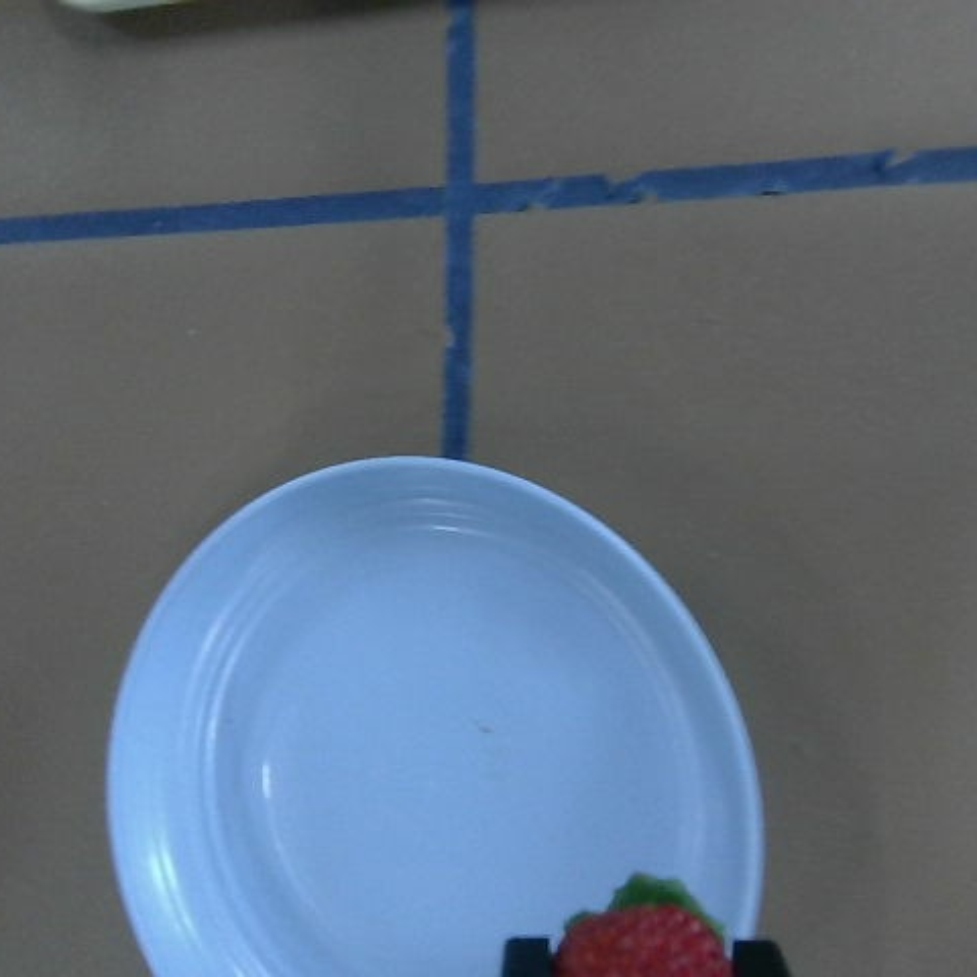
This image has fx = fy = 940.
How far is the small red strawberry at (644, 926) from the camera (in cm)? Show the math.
Actual size ~ 2.4 cm
Edges: (568, 926), (715, 926)
Size in pixels = 715 - 568 = 147 px
Depth = focal length * actual size / size in pixels = 940 * 2.4 / 147 = 15.3 cm
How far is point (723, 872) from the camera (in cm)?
25.8
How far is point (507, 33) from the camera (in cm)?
30.1
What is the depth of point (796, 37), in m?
0.278
